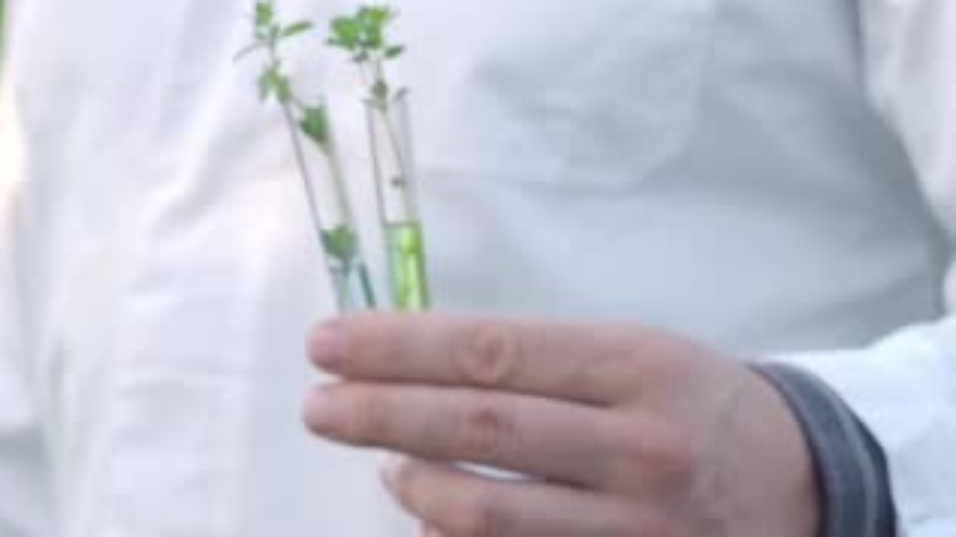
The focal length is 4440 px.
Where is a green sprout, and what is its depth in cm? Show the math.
Location: (321, 143)
Edges: (257, 1), (363, 306)
Apparent span = √((363 − 257)² + (306 − 1)²) = 323 px
Actual span ≈ 9.1 cm
Distance from the camera = focal length × actual span ÷ apparent span = 4440 × 9.1 ÷ 323 = 125.1 cm
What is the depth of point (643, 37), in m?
1.404
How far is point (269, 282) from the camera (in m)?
1.479
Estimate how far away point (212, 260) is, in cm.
149.7
